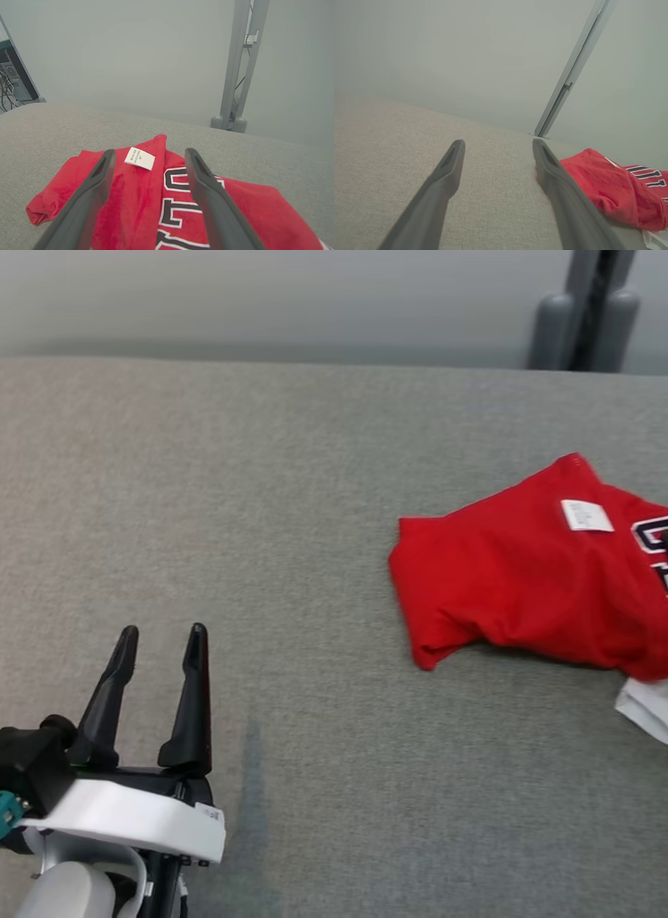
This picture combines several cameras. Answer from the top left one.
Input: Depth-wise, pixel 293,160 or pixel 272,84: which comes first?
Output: Pixel 293,160, by the look of it.
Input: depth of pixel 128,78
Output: Close to 673 mm.
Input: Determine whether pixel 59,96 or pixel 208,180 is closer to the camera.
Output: The nearer one is pixel 208,180.
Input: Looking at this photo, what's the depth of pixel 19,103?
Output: 1402 mm, roughly.
